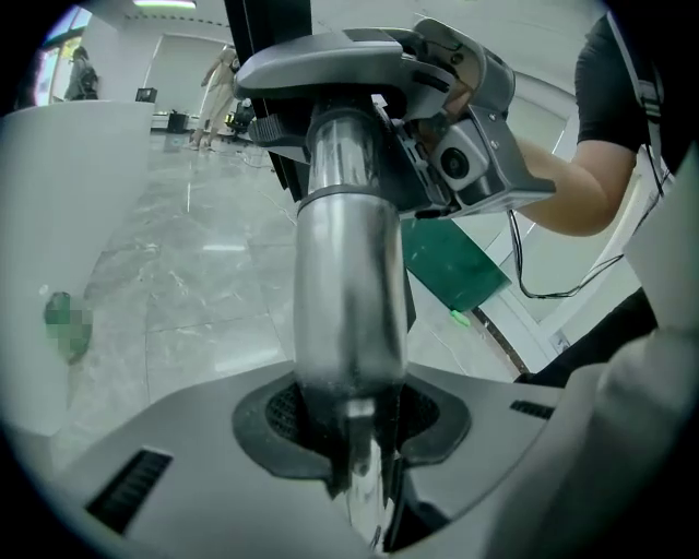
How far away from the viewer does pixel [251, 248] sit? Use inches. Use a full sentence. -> The camera sees pixel [251, 248] at a depth of 29.1 in.
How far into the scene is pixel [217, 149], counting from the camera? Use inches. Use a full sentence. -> Along the camera's viewing axis, pixel [217, 149] is 75.3 in out.
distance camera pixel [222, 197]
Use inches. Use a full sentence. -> Measured from the camera, pixel [222, 197] is 37.0 in away.
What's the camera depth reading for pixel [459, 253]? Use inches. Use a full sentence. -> Pixel [459, 253] appears at a camera distance of 42.2 in.
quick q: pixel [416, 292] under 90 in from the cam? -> yes
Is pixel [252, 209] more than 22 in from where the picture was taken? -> yes
